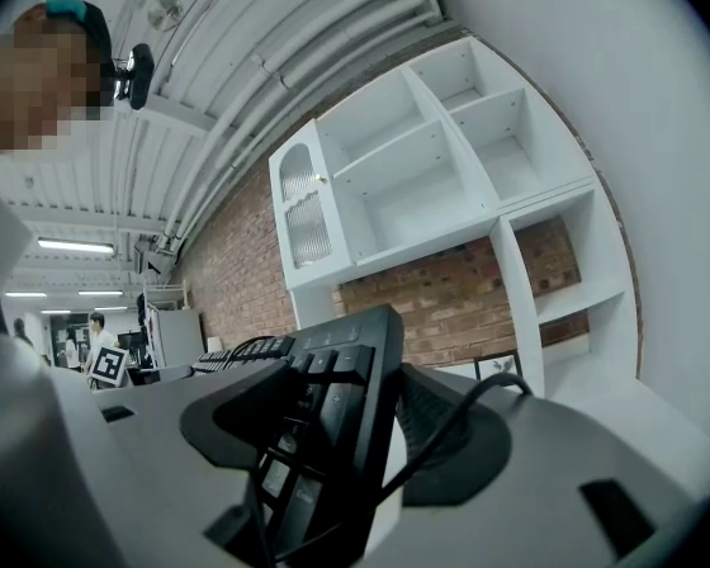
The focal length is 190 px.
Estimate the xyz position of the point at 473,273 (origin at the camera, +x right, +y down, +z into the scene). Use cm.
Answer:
(44.6, -3.6, 66.1)

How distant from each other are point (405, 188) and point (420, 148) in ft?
0.606

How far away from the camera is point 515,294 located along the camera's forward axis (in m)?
0.454

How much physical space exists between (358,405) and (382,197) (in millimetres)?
787

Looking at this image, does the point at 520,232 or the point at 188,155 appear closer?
the point at 520,232

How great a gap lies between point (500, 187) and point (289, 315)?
3.980 feet

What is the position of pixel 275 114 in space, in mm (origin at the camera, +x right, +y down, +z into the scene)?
(-544, -1171, 984)

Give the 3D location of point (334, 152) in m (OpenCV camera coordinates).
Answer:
(-0.080, -0.520, 0.660)

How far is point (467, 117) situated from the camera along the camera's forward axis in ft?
1.300

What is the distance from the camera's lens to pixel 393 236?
0.730 metres

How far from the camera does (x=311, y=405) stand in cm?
8.2

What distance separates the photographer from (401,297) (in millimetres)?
805

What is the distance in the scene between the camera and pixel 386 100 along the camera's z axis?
0.555 m

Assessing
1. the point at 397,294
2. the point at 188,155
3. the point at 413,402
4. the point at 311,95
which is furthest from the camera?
the point at 188,155

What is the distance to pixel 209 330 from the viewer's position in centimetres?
189.2

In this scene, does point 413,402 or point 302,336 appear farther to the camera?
point 302,336

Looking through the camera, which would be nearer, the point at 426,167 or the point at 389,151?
the point at 389,151

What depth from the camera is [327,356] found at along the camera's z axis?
0.091m

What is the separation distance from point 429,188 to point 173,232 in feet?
10.054

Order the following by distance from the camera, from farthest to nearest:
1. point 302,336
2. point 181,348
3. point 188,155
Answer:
point 181,348 → point 188,155 → point 302,336

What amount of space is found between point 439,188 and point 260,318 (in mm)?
1356

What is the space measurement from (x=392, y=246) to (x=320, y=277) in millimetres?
311

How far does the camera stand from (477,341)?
0.660 m
